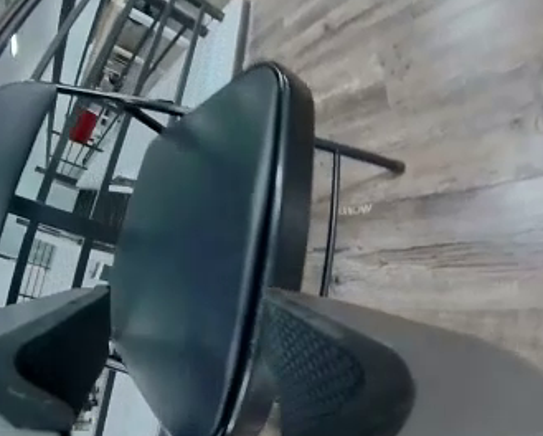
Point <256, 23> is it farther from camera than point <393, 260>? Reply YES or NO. YES
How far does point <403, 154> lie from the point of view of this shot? Roughly 53.4 centimetres.
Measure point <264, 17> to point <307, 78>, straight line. Around 58.6 centimetres, point to point.
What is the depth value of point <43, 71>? Looks like 47.5 centimetres.
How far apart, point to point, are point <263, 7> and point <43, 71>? About 110.9 centimetres apart.
